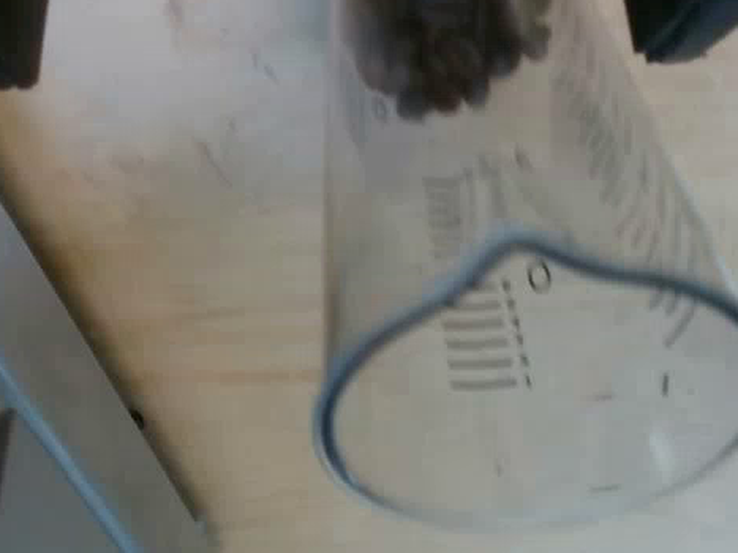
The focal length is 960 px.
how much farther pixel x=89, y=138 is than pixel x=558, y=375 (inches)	3.3
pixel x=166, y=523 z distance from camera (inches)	11.9
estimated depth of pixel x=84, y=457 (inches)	9.5
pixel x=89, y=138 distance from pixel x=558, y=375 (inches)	5.2
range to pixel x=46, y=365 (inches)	8.8
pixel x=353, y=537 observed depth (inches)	14.9
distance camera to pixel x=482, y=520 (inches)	14.6
